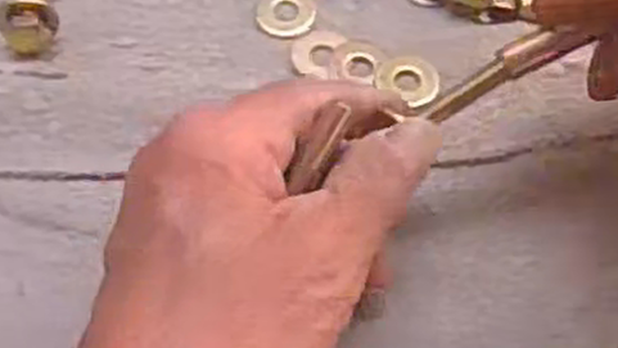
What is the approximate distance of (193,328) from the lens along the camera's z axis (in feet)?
0.716

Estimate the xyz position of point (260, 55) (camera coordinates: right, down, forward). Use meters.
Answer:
(-0.016, -0.040, 0.330)

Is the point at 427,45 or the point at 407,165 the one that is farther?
the point at 427,45

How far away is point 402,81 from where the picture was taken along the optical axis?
32.1 cm

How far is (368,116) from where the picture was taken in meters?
0.267

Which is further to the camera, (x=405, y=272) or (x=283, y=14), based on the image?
(x=283, y=14)

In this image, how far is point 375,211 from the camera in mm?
247

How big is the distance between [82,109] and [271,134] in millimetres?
98

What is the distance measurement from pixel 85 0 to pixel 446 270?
0.154 m

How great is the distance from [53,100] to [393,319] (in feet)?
0.423

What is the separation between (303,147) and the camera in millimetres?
250

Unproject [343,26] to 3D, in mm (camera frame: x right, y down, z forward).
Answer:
(12, -50, 334)

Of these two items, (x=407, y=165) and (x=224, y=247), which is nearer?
(x=224, y=247)

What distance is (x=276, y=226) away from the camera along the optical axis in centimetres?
23.2

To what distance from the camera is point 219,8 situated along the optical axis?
1.116 feet

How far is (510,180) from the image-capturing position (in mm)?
308

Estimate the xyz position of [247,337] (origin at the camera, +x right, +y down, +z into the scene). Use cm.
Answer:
(-1.4, 3.7, 22.2)

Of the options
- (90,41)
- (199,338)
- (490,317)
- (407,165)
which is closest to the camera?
(199,338)

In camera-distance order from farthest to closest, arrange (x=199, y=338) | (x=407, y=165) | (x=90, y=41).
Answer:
(x=90, y=41), (x=407, y=165), (x=199, y=338)

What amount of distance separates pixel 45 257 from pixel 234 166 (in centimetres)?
9.2

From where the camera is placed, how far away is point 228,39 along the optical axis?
1.095 ft

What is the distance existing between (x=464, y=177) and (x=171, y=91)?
9.9 centimetres
